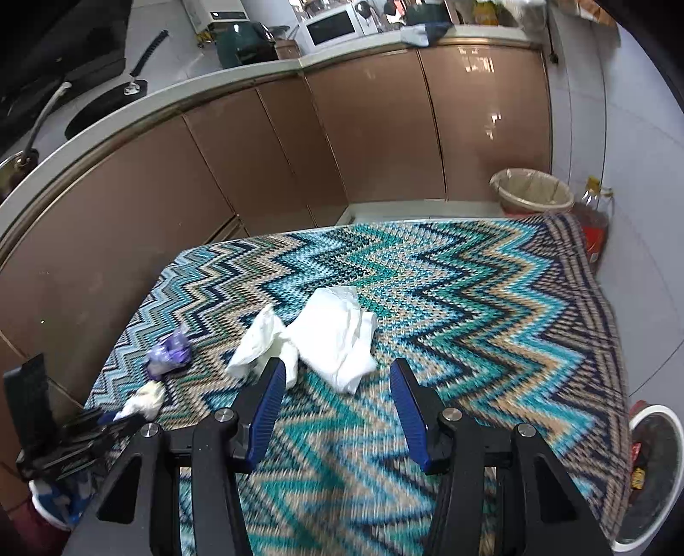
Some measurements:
<question>depth check: the spot at pixel (x=314, y=232) vs the spot at pixel (x=557, y=309), which is farther</question>
<answer>spot at pixel (x=314, y=232)</answer>
<question>please estimate depth for the spot at pixel (x=546, y=243)
(in millimeters) Number only.</question>
<answer>179</answer>
<question>does the camera sit more than 170 mm from the spot at pixel (x=121, y=301)</question>
<answer>yes</answer>
<question>When you look at this picture and think about how far things are from the camera, which would you say is nearer, the spot at pixel (x=343, y=377) or the spot at pixel (x=140, y=371)?</question>
<answer>spot at pixel (x=343, y=377)</answer>
<question>The spot at pixel (x=285, y=448) is how far from the camera in millimeters? Number only.</question>
<answer>149</answer>
<question>What's the 3D distance the spot at pixel (x=557, y=309) to the spot at pixel (x=285, y=448) in millimeters? Number only.</question>
<answer>216</answer>
